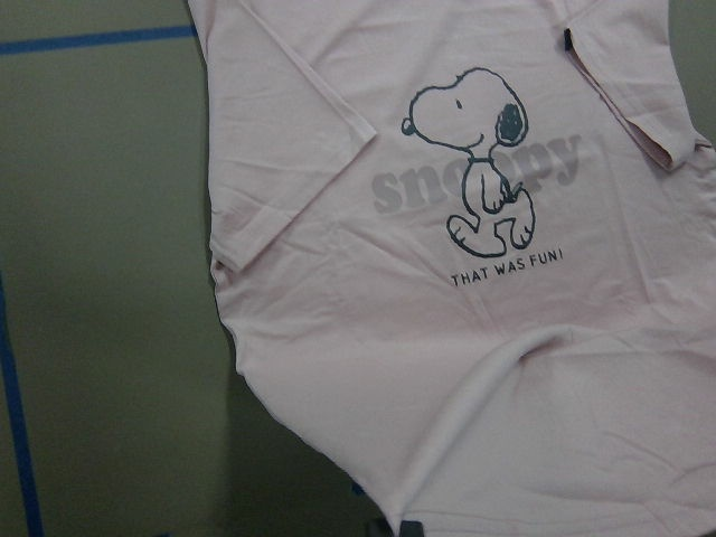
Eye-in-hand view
1. In this picture, how far from the camera is pixel <153, 276>, in cm?
About 41.5 cm from the camera.
2. From where this photo was taken, how far away is pixel <88, 342>, in cm?
Approximately 40.2 cm.
3. Depth to pixel <72, 270>, please. (in cm)
Somewhere near 40.5 cm.
4. pixel <239, 418> further than 19 cm from cam
Reply YES or NO.
YES
5. I need the actual distance from pixel <131, 143> to pixel <72, 270>, not the on-screen one. (in cm)
Around 11.1 cm.
6. Straight-line distance, pixel <190, 328> to pixel <239, 418>, in cm?
Looks like 8.3 cm.
7. Where along the depth axis is pixel <131, 143>, counting from the camera, in cm?
I'd estimate 42.1 cm.
8. Depth comparison between pixel <190, 328> and pixel <653, 60>: which is farther?
It would be pixel <653, 60>.
